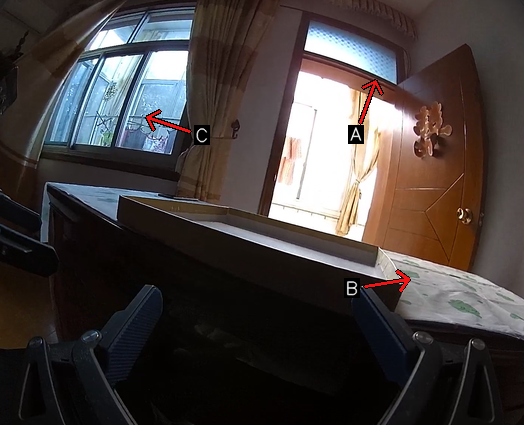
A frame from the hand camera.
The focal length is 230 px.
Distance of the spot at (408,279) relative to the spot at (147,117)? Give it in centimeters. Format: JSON {"result_cm": 170}
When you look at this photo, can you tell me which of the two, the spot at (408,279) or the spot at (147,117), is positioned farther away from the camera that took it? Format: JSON {"result": "spot at (147,117)"}
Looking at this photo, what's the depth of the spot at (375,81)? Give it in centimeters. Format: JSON {"result_cm": 133}
